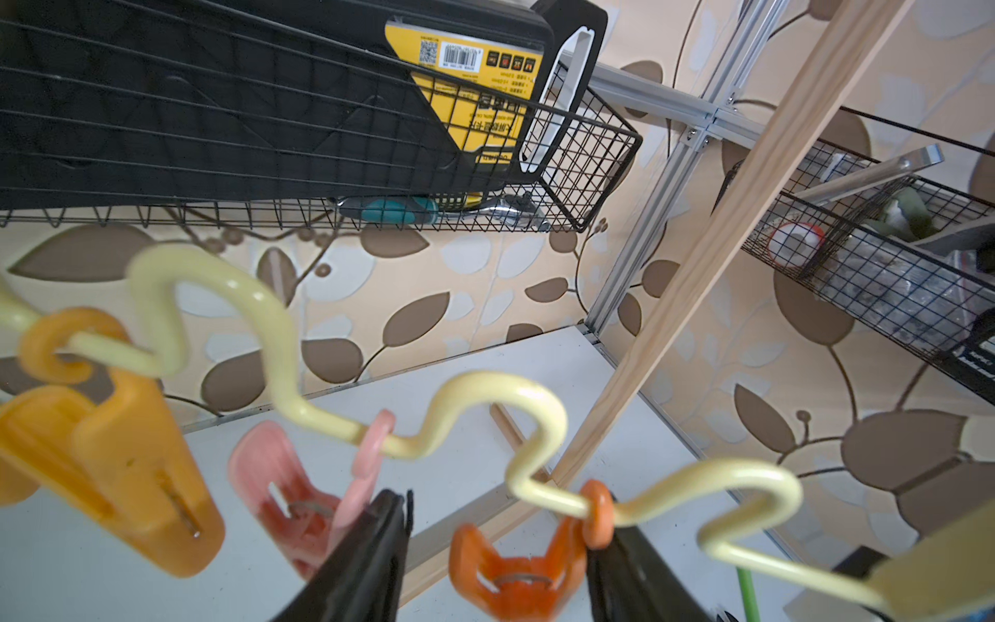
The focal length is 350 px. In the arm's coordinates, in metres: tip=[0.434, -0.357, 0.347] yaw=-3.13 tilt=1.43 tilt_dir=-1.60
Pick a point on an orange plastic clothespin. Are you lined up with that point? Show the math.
Orange plastic clothespin: at (516, 570)
Spot straight below the gripper: (496, 506)
Gap right in the image ~ 0.011 m
Gap up in the image ~ -0.008 m
Image right, in the arm's axes = (cos(yaw), sin(yaw)) = (cos(-3.13), sin(-3.13)) = (-1.000, -0.012)
Image up, in the arm's axes = (-sin(yaw), cos(yaw)) = (0.012, -1.000)
Move = gap right * image right + gap up * image up = 0.011 * (-1.000, -0.012) + (-0.008) * (0.012, -1.000) = (-0.011, 0.008) m
Goal = tip + move = (0.434, -0.357) + (-0.011, 0.008) = (0.423, -0.349) m
Distance to move = sqrt((-0.011)**2 + 0.008**2) = 0.014 m
Lined up (within 0.02 m)? 0.014 < 0.02, so yes
